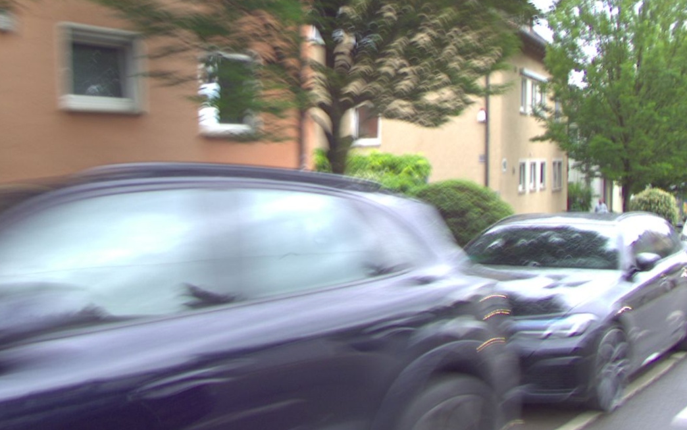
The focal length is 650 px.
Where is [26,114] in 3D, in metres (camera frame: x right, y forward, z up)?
(-4.21, 8.13, 1.29)

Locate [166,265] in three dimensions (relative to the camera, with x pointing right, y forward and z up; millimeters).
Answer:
(-1118, 3990, -310)

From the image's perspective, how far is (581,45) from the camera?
19.8m

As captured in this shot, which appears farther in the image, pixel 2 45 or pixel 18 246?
pixel 2 45

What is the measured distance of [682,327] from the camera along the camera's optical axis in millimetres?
7367

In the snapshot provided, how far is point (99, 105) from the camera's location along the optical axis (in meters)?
9.16

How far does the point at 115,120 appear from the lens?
924 centimetres

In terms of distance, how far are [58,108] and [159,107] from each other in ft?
5.71

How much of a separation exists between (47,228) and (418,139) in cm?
2126

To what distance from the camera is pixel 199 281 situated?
13.3ft

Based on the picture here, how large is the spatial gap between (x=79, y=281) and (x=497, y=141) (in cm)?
2033

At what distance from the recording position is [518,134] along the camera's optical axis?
23080 millimetres

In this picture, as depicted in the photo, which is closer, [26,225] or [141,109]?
[26,225]

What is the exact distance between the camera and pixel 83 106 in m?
8.97

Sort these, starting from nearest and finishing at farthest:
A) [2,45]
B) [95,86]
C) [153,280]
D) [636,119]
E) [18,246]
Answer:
[18,246] → [153,280] → [2,45] → [95,86] → [636,119]

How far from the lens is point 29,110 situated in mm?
8172

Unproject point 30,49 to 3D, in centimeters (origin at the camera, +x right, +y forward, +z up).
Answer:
(-417, 815, 213)

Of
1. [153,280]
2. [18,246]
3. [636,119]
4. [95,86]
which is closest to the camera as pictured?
[18,246]

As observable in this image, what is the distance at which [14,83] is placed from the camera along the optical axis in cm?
799

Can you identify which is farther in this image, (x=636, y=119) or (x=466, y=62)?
(x=636, y=119)

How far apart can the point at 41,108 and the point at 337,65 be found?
4.02 meters

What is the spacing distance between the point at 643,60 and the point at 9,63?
17.7 metres

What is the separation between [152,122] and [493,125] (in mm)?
14075
